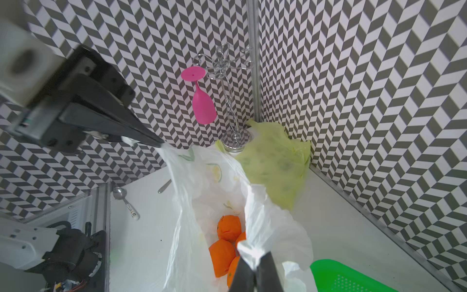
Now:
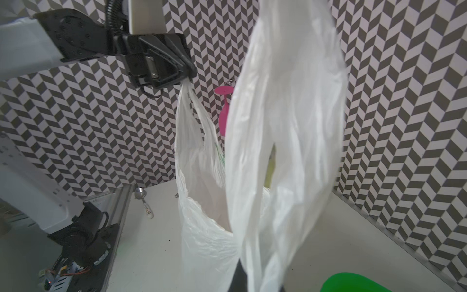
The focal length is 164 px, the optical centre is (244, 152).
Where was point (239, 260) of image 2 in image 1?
moved
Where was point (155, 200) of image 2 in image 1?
[138, 198]
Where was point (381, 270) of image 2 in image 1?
[349, 239]
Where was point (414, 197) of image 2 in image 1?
[383, 181]
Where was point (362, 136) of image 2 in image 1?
[341, 122]
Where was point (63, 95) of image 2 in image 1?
out of view
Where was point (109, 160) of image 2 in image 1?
[73, 163]
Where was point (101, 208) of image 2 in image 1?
[80, 215]
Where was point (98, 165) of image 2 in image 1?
[61, 170]
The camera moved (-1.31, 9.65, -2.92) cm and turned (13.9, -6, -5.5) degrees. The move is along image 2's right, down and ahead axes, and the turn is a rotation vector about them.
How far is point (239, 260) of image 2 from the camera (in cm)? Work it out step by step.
Match in image 1: it moved, so can't triangulate
Estimated depth: about 7.1 cm
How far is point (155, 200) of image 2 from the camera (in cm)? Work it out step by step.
Match in image 1: (138, 198)
Lens distortion: small
With the camera's turn undone = (138, 198) rotated by (-13.9, 6, 5.5) degrees = (147, 230)
Parallax in y = 230 - 200 = 30 px
Pixels from centre = 230 - 152 = 78 px
Depth = (focal length * move down - pixels from centre * move ahead) / parallax = (164 * 9.65 - 78 * (-2.92)) / 30 = (1582.6 - (-227.76)) / 30 = 1810.36 / 30 = 60.3 cm
